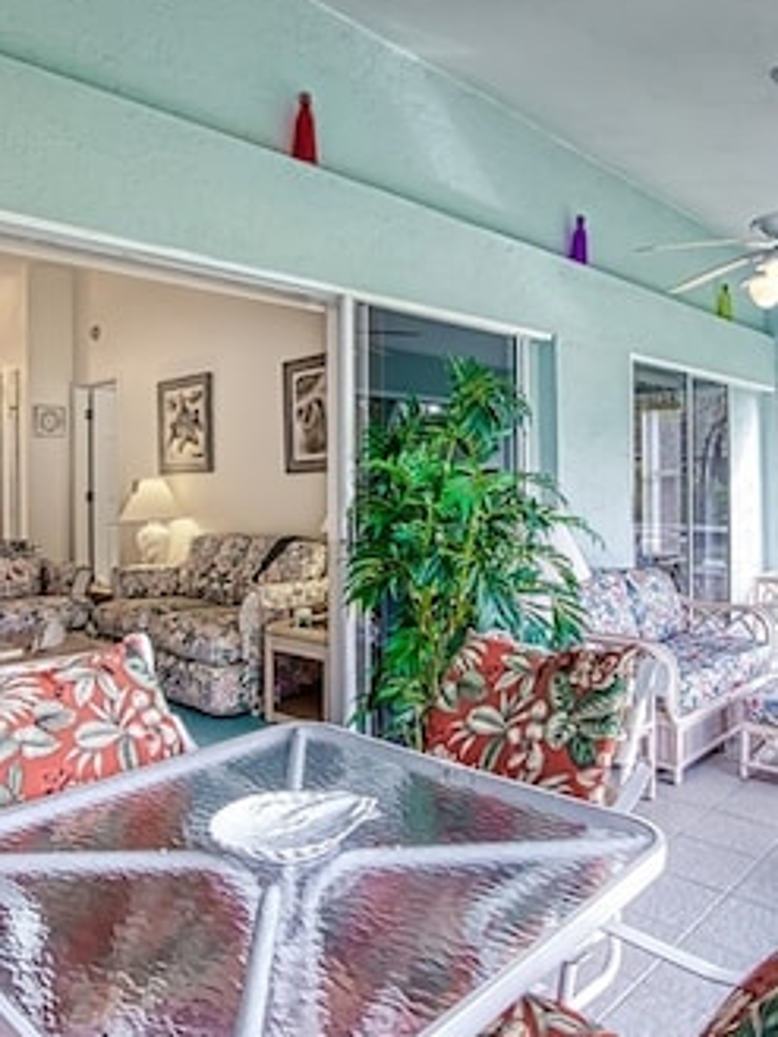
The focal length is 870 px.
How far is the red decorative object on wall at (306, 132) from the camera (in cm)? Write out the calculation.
Edge pixels: (305, 91), (305, 163)
Real size ≈ 27.0 cm
Size in the image = 163 - 91 = 72 px
Depth = focal length * real size / size in the image = 870 * 27.0 / 72 = 326.2 cm
